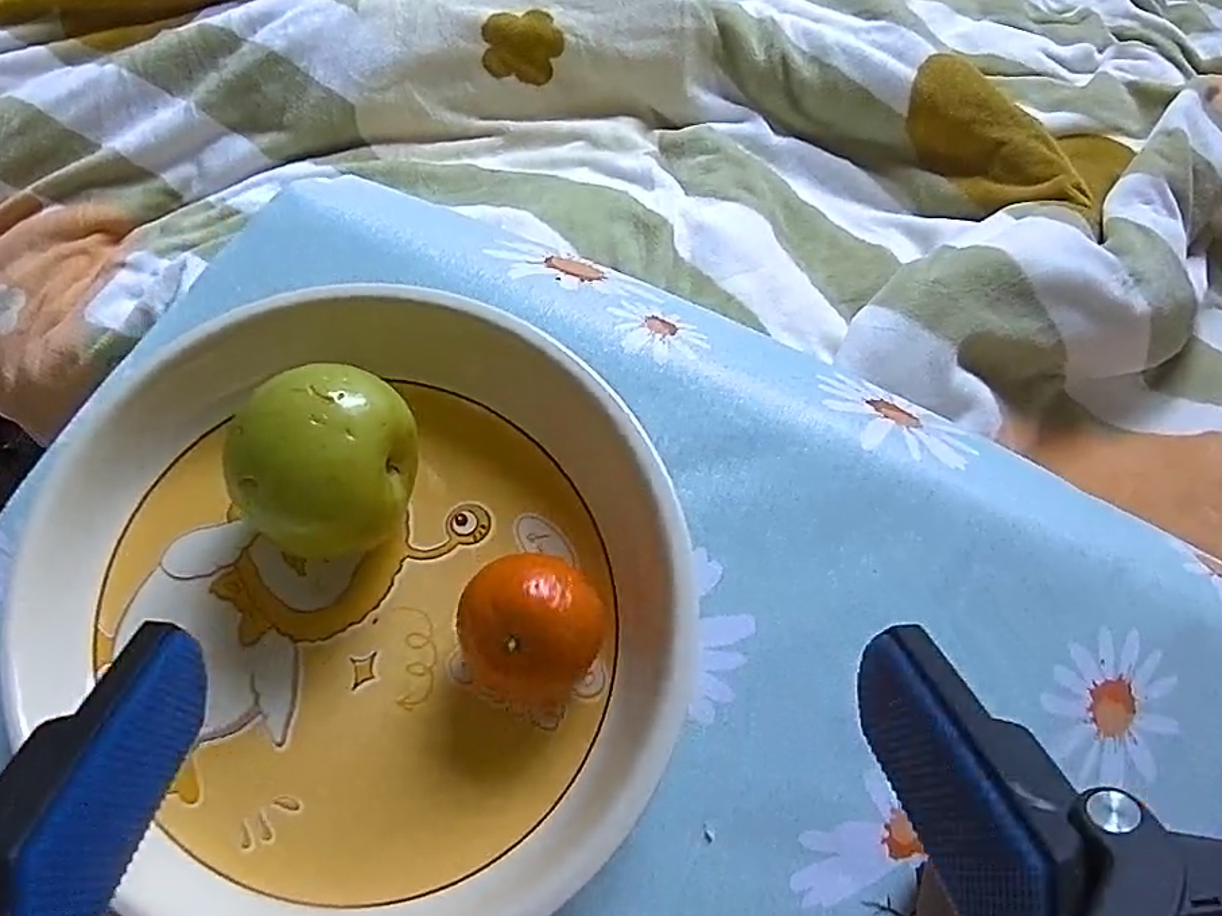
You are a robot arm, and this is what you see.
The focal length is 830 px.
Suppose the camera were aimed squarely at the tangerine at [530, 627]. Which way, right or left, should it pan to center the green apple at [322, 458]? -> left
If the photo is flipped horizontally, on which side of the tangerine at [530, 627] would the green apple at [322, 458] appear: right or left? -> right
